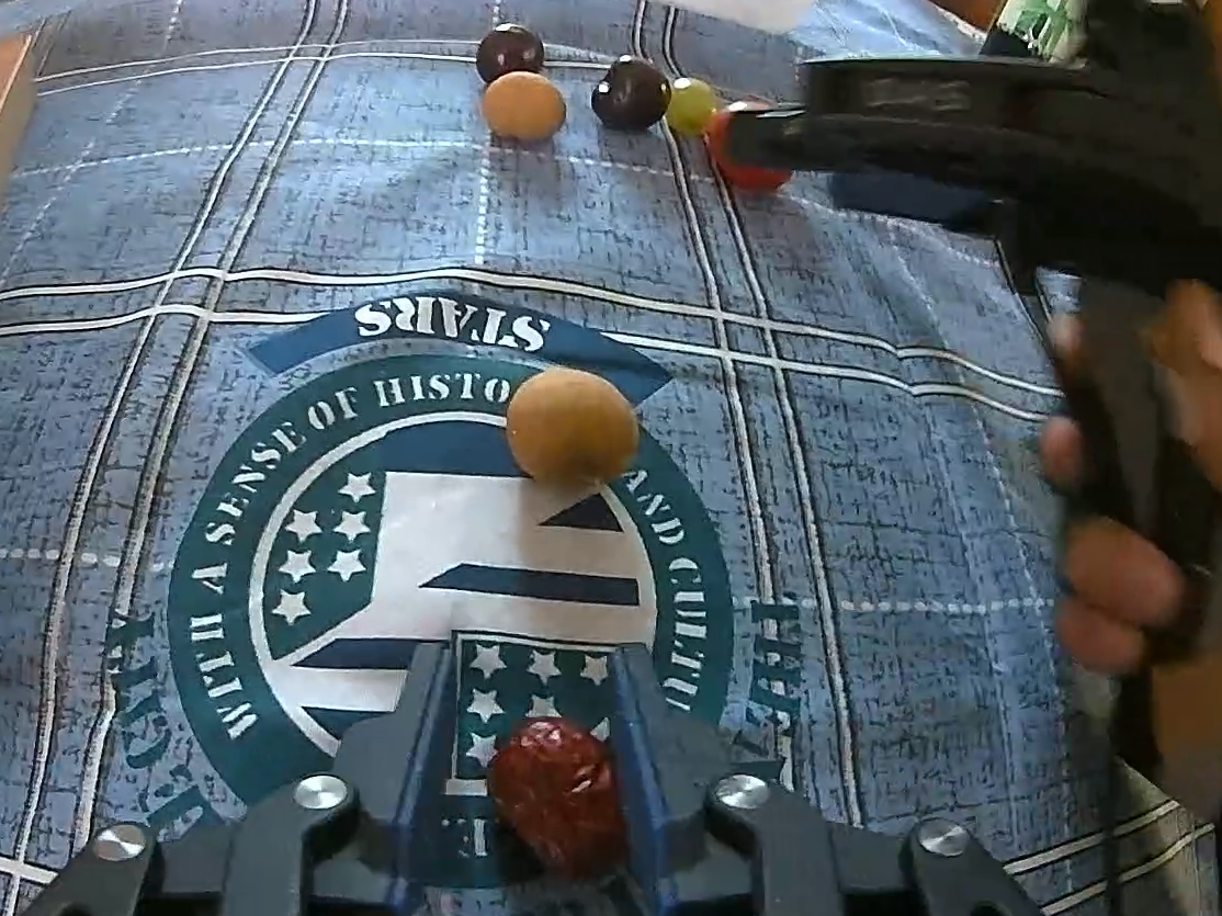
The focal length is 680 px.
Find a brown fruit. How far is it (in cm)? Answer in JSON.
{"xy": [572, 426], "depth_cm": 13.7}
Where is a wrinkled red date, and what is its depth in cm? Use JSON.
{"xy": [553, 787], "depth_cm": 10.6}
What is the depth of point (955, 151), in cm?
10.2
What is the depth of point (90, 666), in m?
0.115
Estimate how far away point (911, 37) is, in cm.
39.2
